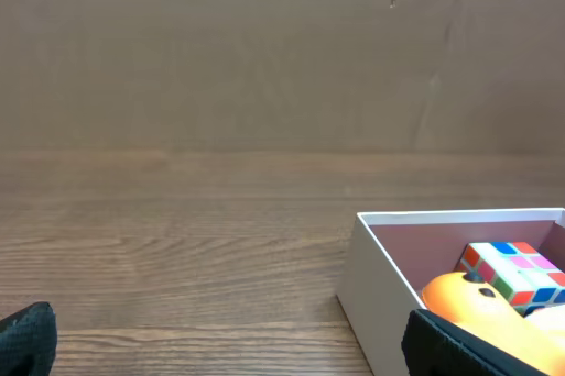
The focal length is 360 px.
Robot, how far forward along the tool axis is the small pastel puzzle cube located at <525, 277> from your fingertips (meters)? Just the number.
0.15
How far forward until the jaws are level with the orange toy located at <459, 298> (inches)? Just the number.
5
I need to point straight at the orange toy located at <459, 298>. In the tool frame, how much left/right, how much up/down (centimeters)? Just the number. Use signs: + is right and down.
[16, 10]
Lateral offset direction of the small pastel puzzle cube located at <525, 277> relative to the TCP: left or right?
right
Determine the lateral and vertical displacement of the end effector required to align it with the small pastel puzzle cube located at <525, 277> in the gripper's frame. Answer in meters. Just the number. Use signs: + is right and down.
[0.23, 0.11]
